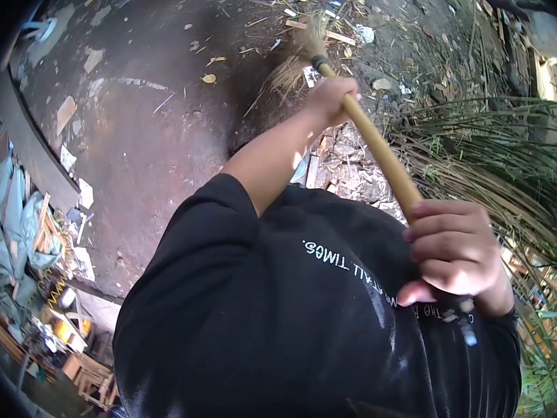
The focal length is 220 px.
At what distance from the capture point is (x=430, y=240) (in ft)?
0.48

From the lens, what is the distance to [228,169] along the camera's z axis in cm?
31.5

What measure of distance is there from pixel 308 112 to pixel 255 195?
19.1cm

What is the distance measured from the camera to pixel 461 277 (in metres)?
0.11

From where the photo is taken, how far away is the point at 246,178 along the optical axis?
31.5 cm

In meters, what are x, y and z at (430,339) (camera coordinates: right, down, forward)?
(0.135, 0.117, 0.129)

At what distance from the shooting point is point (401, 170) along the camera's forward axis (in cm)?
22.2

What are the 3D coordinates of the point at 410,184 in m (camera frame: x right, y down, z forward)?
(0.147, -0.029, 0.207)

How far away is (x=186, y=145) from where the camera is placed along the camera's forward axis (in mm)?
1174

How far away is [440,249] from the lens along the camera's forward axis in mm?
136

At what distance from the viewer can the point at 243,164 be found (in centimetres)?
31.9

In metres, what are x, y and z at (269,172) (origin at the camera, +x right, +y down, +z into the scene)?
(-0.014, -0.056, 0.329)

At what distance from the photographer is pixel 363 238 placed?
25.2 centimetres
